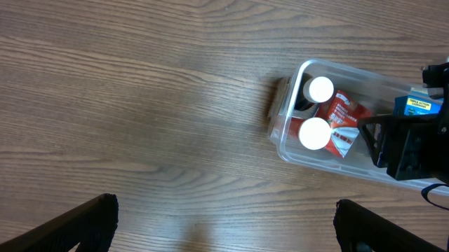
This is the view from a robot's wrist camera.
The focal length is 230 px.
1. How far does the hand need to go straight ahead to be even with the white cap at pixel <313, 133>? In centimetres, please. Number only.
14.3
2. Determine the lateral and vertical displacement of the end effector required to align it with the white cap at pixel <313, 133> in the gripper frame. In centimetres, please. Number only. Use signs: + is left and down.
[-9.4, 4.0]
